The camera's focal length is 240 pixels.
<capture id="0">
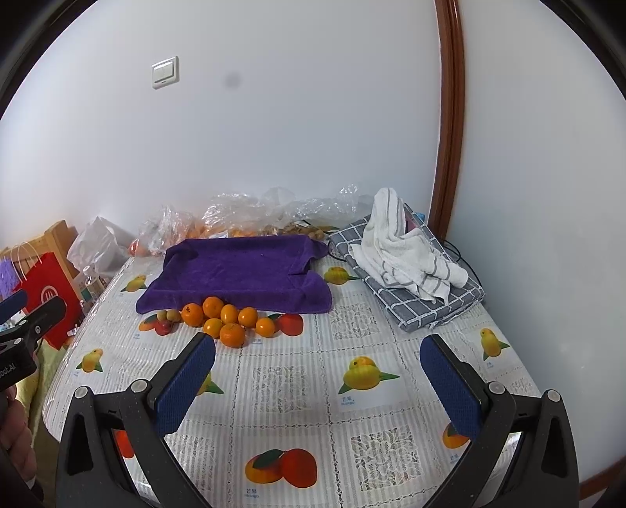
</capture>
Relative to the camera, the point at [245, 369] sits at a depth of 31.9 cm.
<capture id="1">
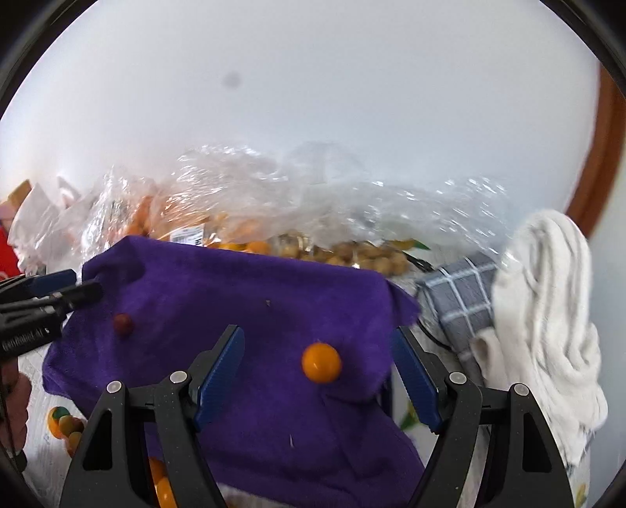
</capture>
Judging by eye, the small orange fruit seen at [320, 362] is 17.5 cm from the camera.
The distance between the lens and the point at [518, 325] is 17.8 cm.
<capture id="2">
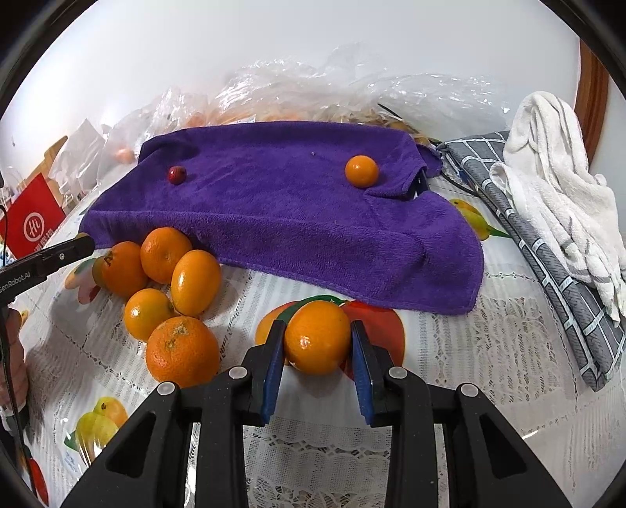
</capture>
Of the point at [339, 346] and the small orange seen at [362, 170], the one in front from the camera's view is the point at [339, 346].
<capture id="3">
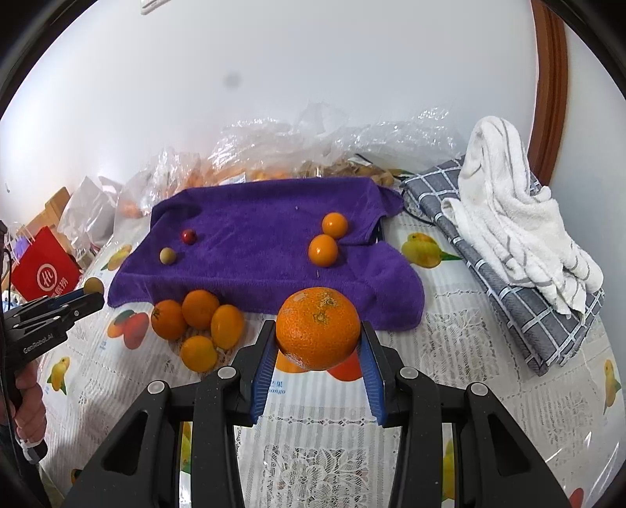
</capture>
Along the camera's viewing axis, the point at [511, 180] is 19.3 cm out.
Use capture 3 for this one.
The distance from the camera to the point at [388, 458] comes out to 12.8 cm.
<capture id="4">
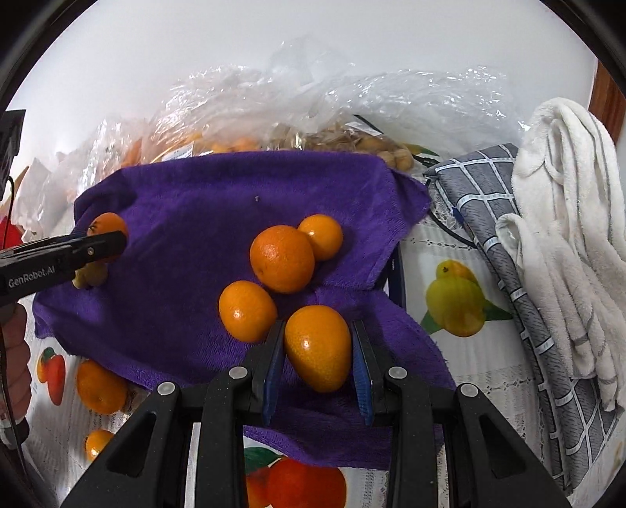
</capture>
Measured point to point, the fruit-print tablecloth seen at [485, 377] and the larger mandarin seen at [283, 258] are 15.0 cm apart.
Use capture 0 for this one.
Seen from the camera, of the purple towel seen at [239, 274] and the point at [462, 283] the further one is the purple towel seen at [239, 274].
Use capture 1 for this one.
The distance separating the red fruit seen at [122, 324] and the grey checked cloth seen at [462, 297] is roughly 35.3 cm.
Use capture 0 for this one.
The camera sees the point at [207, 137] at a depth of 53.9 cm.
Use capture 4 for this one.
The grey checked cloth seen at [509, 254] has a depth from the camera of 13.4 cm.
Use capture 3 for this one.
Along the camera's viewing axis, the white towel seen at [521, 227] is 18.8 cm out.
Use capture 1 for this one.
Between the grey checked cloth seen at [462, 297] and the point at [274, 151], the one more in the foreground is the grey checked cloth seen at [462, 297].
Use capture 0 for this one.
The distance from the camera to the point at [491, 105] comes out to 36.9 cm.
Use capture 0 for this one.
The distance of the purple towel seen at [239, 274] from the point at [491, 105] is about 73.3 cm.
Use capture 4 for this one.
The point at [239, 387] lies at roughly 7.0 cm from the camera.
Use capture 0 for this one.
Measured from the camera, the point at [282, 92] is 49.6 cm away.
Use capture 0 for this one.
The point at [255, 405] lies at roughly 27.1 cm from the camera.
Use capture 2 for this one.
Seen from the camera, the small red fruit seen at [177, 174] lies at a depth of 22.7 cm.
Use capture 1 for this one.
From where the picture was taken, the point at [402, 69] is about 20.0 cm away.
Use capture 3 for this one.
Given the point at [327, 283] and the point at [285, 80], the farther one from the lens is the point at [285, 80].
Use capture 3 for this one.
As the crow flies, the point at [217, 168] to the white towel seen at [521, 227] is 46.3 cm.
